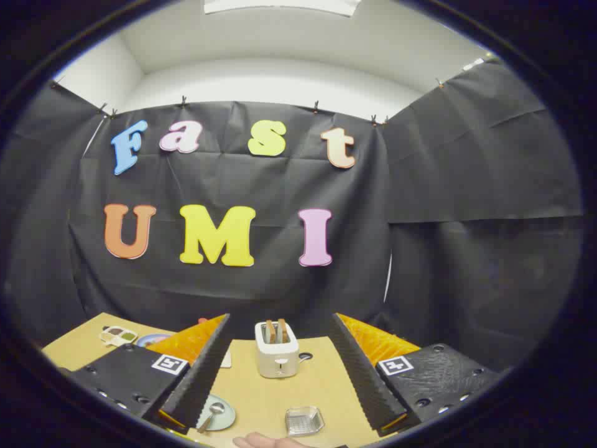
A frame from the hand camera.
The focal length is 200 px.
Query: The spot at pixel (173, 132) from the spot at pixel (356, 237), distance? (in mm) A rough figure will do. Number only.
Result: 1179
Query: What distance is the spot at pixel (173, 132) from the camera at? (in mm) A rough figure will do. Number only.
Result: 825
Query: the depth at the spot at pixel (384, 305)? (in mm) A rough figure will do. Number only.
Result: 961
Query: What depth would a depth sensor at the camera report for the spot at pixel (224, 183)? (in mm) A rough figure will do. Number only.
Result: 878
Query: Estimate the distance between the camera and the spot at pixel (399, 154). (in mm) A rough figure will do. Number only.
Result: 933
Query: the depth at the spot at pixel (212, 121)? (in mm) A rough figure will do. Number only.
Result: 893
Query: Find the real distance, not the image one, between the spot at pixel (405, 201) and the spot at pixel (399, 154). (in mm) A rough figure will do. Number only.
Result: 302
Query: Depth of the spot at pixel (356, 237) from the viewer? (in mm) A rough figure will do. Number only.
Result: 986
